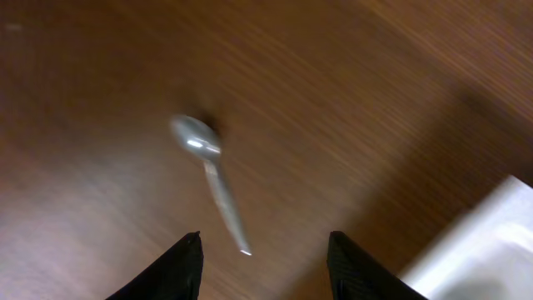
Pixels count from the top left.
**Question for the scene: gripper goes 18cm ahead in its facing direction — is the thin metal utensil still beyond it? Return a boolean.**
False

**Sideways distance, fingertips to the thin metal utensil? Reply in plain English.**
Roughly 5.7cm to the left.

